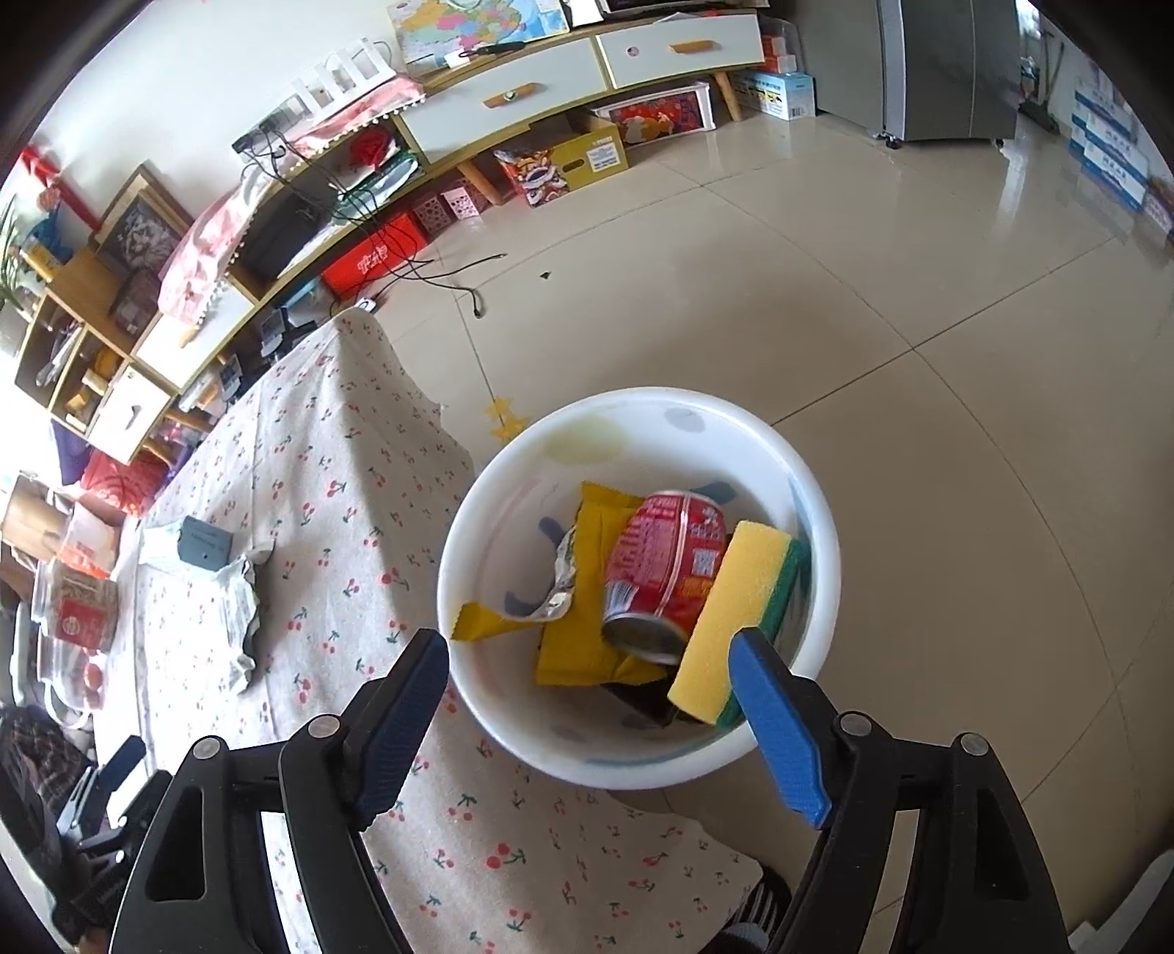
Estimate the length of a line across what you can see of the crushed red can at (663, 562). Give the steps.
Physical size ≈ 9.2 cm
Endpoints: (626, 651), (694, 492)
Apparent size = √((694 - 626)² + (651 - 492)²) = 173 px
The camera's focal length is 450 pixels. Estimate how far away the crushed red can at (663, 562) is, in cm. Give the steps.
Distance = focal length × physical size / apparent size = 450 × 9.2 / 173 = 23.9 cm
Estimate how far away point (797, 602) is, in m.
0.174
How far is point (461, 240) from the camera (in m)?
0.921
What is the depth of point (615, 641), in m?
0.232
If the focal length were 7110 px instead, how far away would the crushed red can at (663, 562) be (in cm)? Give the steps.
Distance = focal length × physical size / apparent size = 7110 × 9.2 / 173 = 378.1 cm
